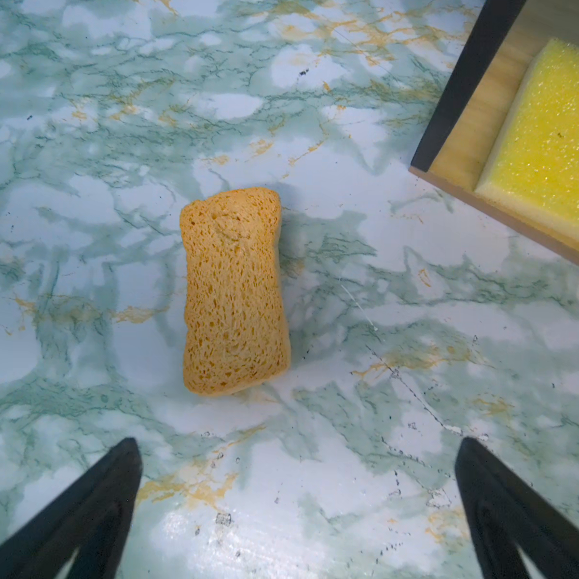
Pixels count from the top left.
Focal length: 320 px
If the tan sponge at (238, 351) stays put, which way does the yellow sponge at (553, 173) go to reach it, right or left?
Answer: left
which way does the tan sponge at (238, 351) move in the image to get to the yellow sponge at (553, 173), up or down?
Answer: up
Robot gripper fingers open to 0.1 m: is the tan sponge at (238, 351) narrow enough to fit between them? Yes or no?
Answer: yes
